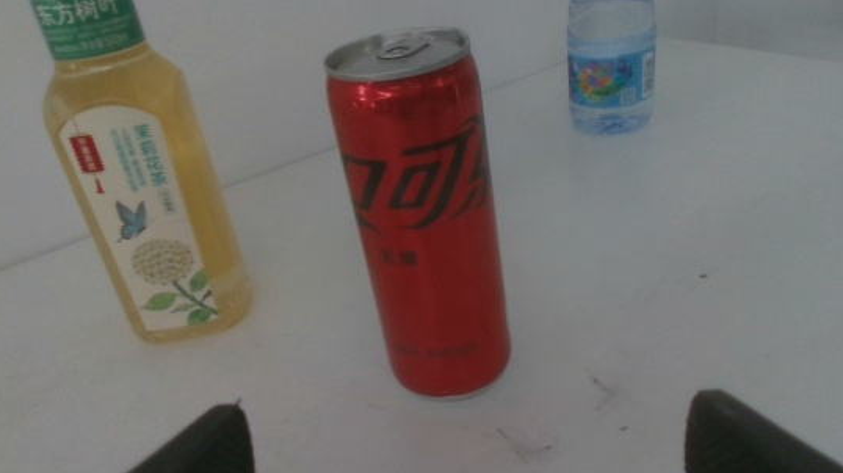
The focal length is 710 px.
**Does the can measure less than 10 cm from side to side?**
Yes

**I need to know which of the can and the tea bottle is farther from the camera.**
I'd go with the tea bottle.

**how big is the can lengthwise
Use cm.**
14.8 cm or so.

